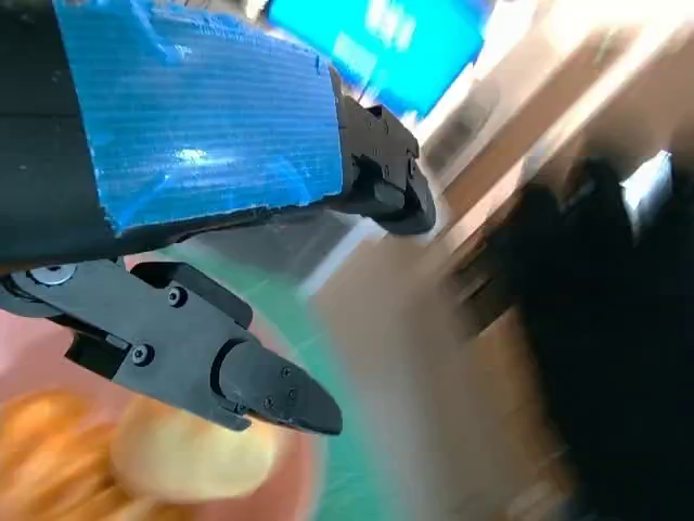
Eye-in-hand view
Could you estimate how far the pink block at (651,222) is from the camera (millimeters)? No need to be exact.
I don't see a pink block.
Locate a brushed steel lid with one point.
I'd need a view that shows the brushed steel lid, and this one doesn't.
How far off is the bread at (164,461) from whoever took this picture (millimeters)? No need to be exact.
In camera coordinates, the bread at (164,461) has a depth of 170 millimeters.
